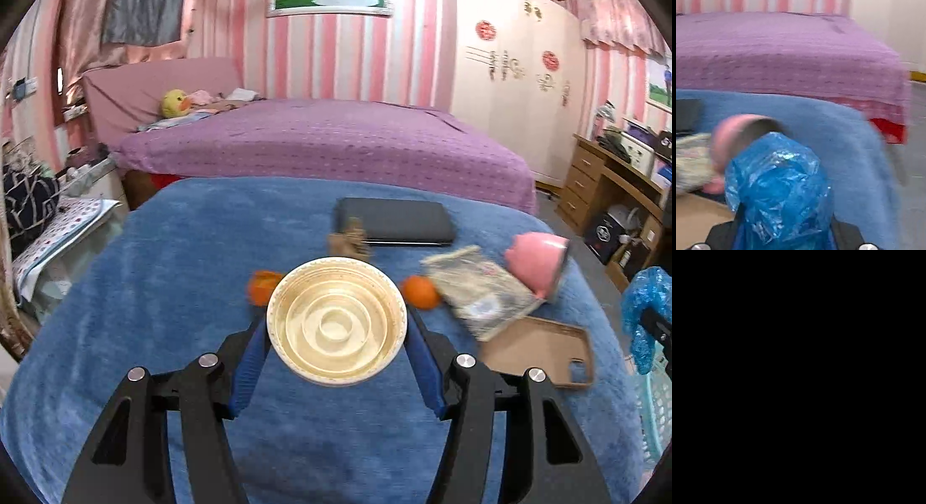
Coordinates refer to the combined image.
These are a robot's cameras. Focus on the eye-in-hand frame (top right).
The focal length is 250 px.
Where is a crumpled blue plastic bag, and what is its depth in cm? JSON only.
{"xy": [779, 209], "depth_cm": 9.3}
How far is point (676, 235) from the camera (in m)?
0.207
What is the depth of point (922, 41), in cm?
202.6
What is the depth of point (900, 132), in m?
0.992
